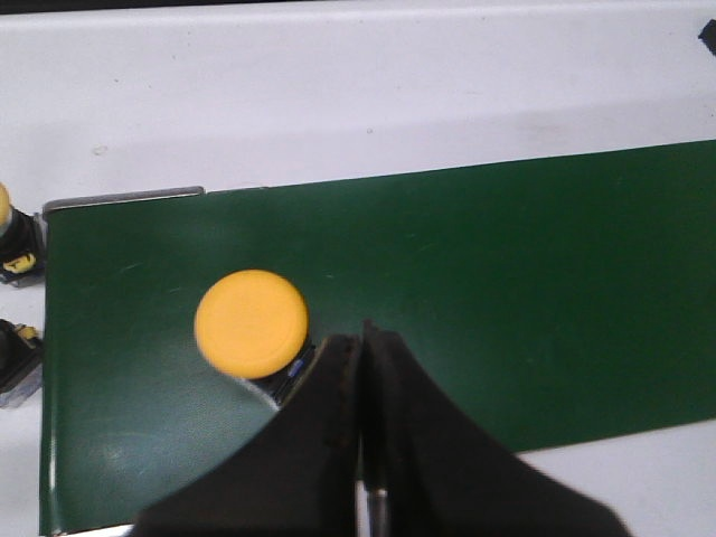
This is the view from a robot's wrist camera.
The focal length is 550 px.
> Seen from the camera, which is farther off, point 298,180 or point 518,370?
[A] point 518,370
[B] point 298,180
B
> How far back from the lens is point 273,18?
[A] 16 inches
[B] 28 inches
A
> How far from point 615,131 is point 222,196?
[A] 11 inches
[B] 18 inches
A
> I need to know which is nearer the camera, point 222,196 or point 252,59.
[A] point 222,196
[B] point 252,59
A
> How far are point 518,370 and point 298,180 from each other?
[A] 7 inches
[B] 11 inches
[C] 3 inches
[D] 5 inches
A
